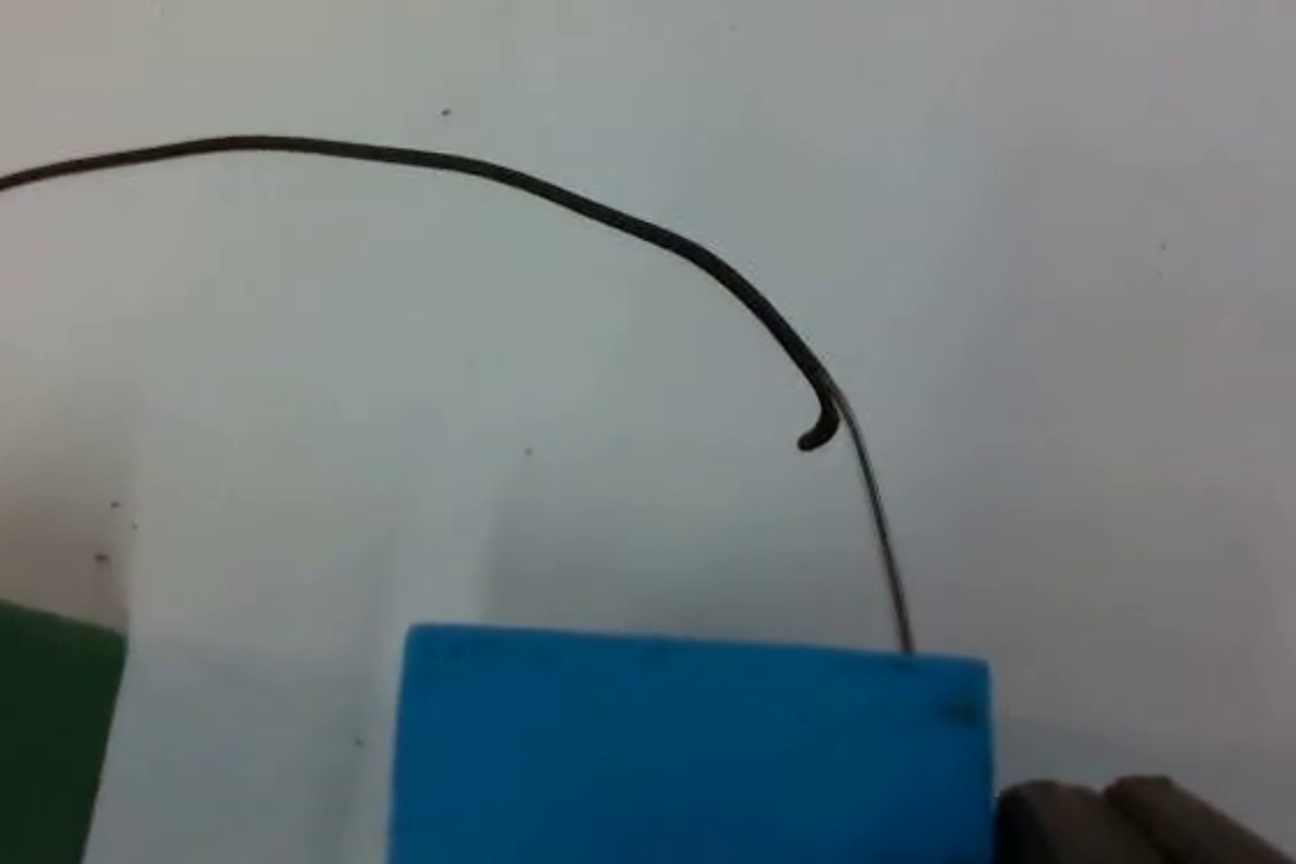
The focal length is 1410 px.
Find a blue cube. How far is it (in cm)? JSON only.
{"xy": [682, 823], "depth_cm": 10.8}
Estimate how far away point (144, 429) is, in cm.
18.8
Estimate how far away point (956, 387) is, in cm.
17.5
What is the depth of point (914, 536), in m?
0.171
